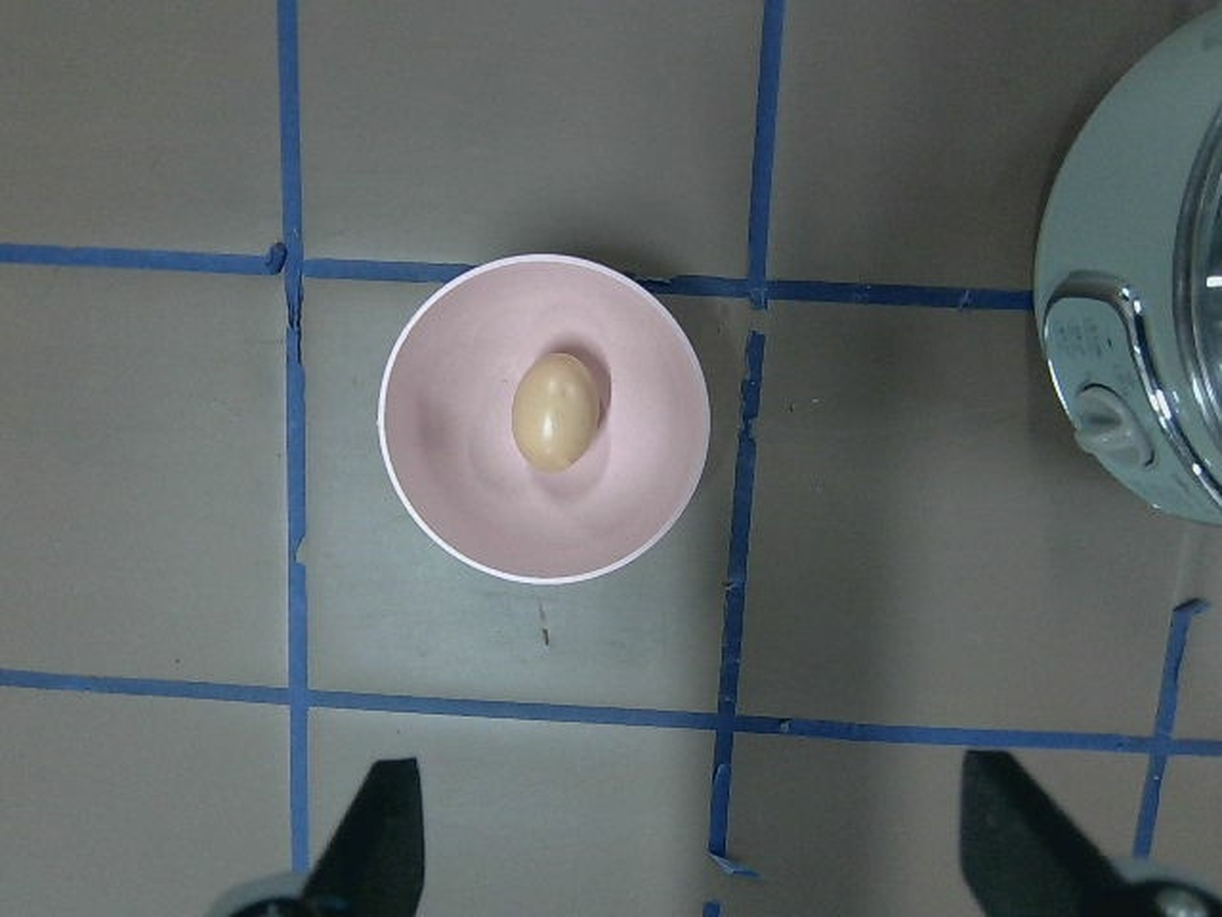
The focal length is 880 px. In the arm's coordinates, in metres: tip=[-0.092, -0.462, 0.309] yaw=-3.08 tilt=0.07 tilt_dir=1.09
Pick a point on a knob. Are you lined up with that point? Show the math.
Knob: pixel (1110, 434)
Where the gripper would land: (663, 491)
Offset right in the image ≈ 0.180 m
Offset up in the image ≈ 0.033 m
Image right, in the arm's axes = (cos(yaw), sin(yaw)) = (cos(-3.08), sin(-3.08)) = (-0.998, -0.062)
Image up, in the arm's axes = (-sin(yaw), cos(yaw)) = (0.062, -0.998)
Move = offset right × image right + offset up × image up = 0.180 × (-0.998, -0.062) + 0.033 × (0.062, -0.998) = (-0.178, -0.044) m
Target = tip + move = (-0.092, -0.462) + (-0.178, -0.044) = (-0.270, -0.506) m
Length of the move = √((-0.178)² + (-0.044)²) = 0.183 m
Lined up (within 0.02 m)? 0.183 ≥ 0.02, so no
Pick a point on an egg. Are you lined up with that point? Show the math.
Egg: pixel (558, 409)
Where the gripper would land: (663, 491)
Offset right in the image ≈ -0.050 m
Offset up in the image ≈ 0.037 m
Image right, in the arm's axes = (cos(yaw), sin(yaw)) = (cos(-3.08), sin(-3.08)) = (-0.998, -0.062)
Image up, in the arm's axes = (-sin(yaw), cos(yaw)) = (0.062, -0.998)
Move = offset right × image right + offset up × image up = -0.050 × (-0.998, -0.062) + 0.037 × (0.062, -0.998) = (0.052, -0.034) m
Target = tip + move = (-0.092, -0.462) + (0.052, -0.034) = (-0.040, -0.496) m
Length of the move = √(0.052² + (-0.034)²) = 0.062 m
Lined up (within 0.02 m)? 0.062 ≥ 0.02, so no
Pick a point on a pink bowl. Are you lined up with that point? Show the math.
Pink bowl: pixel (524, 524)
Where the gripper would land: (663, 491)
Offset right in the image ≈ -0.071 m
Offset up in the image ≈ -0.023 m
Image right, in the arm's axes = (cos(yaw), sin(yaw)) = (cos(-3.08), sin(-3.08)) = (-0.998, -0.062)
Image up, in the arm's axes = (-sin(yaw), cos(yaw)) = (0.062, -0.998)
Move = offset right × image right + offset up × image up = -0.071 × (-0.998, -0.062) + (-0.023) × (0.062, -0.998) = (0.069, 0.027) m
Target = tip + move = (-0.092, -0.462) + (0.069, 0.027) = (-0.023, -0.435) m
Length of the move = √(0.069² + 0.027²) = 0.074 m
Lined up (within 0.02 m)? 0.074 ≥ 0.02, so no
